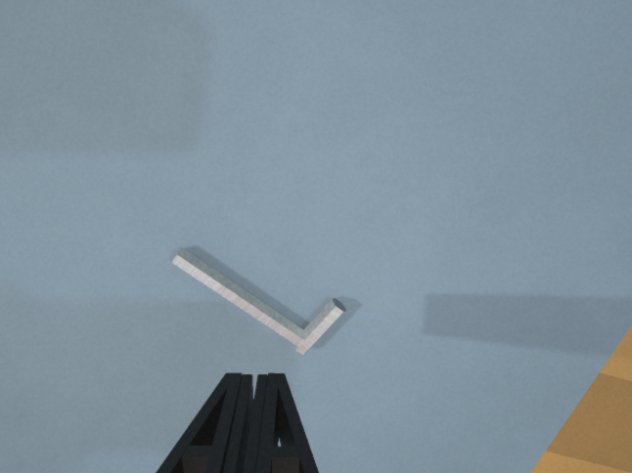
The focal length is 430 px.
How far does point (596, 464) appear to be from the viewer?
0.159 m

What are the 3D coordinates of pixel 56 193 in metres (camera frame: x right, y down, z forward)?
(-0.074, -0.012, 0.119)

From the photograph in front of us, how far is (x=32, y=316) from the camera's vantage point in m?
0.133

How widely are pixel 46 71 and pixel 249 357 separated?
10.0cm

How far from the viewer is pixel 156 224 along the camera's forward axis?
0.123 meters

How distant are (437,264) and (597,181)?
4.9 cm

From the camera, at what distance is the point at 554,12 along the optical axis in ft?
0.349

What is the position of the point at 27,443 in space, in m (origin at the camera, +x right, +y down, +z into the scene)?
(-0.104, 0.074, 0.150)

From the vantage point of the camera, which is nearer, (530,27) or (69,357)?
(530,27)

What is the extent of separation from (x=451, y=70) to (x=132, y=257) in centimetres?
10.3

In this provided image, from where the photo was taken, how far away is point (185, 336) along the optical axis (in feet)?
0.447

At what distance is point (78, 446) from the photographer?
151 mm

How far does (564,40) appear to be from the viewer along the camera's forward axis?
0.109 meters

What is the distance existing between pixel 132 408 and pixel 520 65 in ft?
0.521

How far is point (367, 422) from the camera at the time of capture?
0.150 metres
